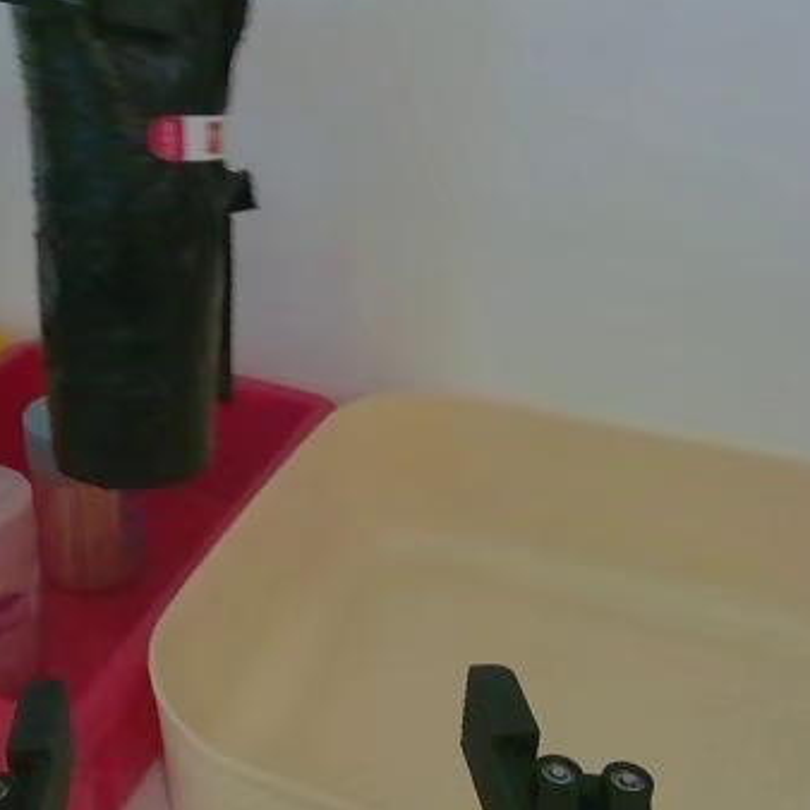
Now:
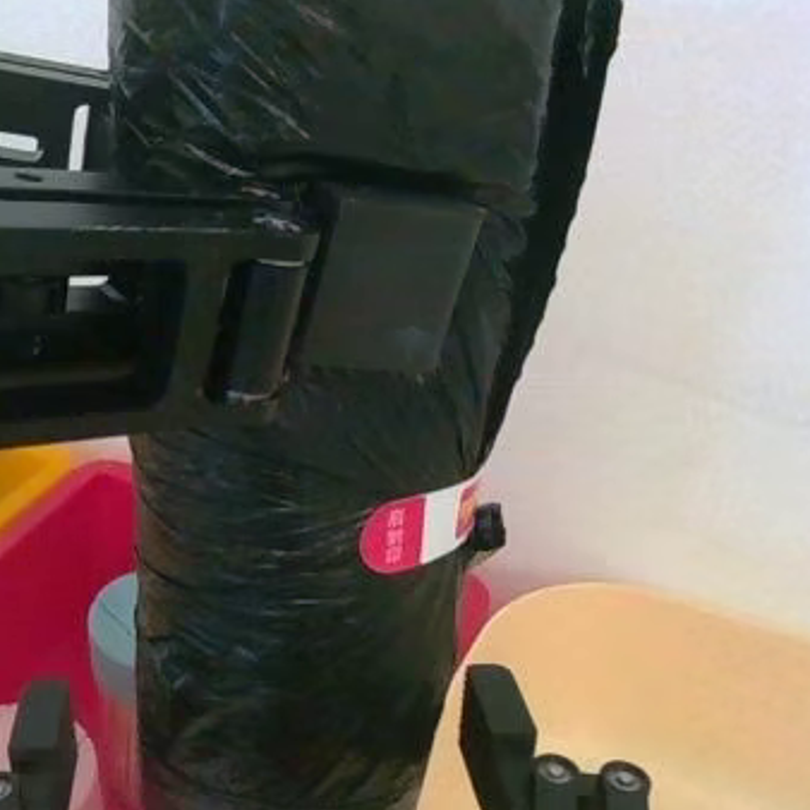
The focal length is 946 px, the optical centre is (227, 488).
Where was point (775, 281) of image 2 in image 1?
[501, 142]
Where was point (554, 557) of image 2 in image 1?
[382, 387]
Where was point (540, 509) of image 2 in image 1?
[367, 349]
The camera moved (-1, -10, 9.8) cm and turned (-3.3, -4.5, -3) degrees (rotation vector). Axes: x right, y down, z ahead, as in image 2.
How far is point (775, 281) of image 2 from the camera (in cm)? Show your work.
Same point in image 1: (501, 142)
Lens distortion: small
Without the rotation = (501, 142) rotated by (3.3, 4.5, 3) degrees = (611, 86)
Disparity in y = 86 − 281 = -195 px
Pixels from centre = 86 − 488 = -402 px
Depth = (focal length × move down − pixels from centre × move ahead) / disparity = (946 × (-10) − (-402) × 9.8) / (-195) = (-9460 − (-3939.6)) / (-195) = -5520.4 / (-195) = 28.3 cm
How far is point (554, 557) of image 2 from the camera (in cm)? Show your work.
Same point in image 1: (382, 387)
Lens distortion: small
Without the rotation = (382, 387) rotated by (3.3, 4.5, 3) degrees = (468, 340)
Disparity in y = 340 − 557 = -217 px
Pixels from centre = 340 − 488 = -148 px
Depth = (focal length × move down − pixels from centre × move ahead) / disparity = (946 × (-10) − (-148) × 9.8) / (-217) = (-9460 − (-1450.4)) / (-217) = -8009.6 / (-217) = 36.9 cm
